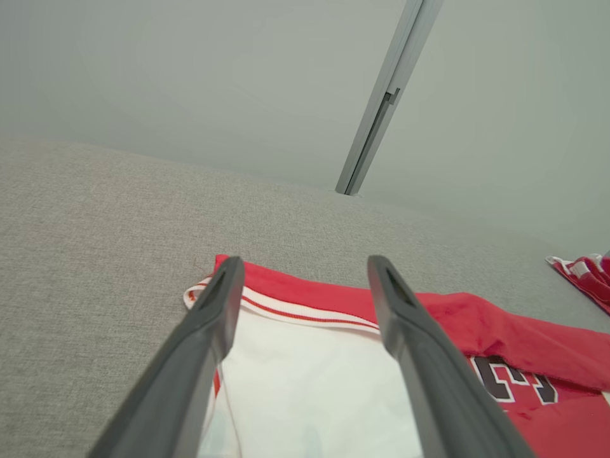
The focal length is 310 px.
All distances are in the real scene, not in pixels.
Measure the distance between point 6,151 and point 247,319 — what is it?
33.9 centimetres

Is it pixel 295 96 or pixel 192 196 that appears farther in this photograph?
pixel 295 96

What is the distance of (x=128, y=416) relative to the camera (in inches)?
2.26

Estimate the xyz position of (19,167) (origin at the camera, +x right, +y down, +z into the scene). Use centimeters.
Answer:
(-28.7, -6.2, 31.1)

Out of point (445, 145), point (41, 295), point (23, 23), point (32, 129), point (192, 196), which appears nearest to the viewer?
point (41, 295)

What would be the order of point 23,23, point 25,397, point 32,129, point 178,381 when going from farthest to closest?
point 32,129 > point 23,23 > point 25,397 > point 178,381

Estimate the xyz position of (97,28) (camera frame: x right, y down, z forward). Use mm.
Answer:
(-344, -332, 505)

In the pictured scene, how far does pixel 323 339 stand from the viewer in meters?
0.212

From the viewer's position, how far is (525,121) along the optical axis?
0.702 meters

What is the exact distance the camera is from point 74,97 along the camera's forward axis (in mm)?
563

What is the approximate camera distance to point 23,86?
538 mm

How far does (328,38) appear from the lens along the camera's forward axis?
22.15 inches

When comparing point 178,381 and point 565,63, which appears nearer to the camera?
point 178,381

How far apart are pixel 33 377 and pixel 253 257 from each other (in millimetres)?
160

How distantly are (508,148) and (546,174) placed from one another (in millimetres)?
156

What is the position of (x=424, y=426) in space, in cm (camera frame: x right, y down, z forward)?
(2.4, 4.0, 6.3)

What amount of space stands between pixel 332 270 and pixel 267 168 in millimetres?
462

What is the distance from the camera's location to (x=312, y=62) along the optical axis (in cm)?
58.5

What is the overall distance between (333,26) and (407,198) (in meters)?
0.442

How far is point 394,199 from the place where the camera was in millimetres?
811

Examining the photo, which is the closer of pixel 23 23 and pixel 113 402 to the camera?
pixel 113 402

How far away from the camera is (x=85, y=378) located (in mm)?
169

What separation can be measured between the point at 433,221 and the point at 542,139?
19.72 inches
